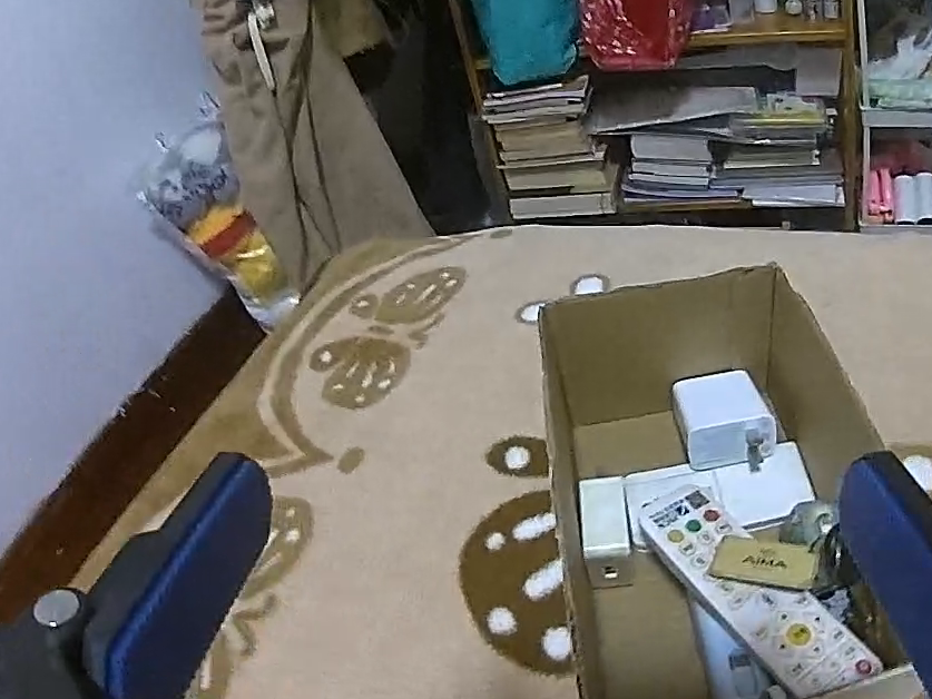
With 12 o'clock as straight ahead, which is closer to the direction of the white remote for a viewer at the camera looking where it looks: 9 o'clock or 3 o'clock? 3 o'clock.
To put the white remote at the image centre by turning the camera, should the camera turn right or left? Right.
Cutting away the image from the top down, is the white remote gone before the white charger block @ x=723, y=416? No.
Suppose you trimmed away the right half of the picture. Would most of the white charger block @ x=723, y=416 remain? No.
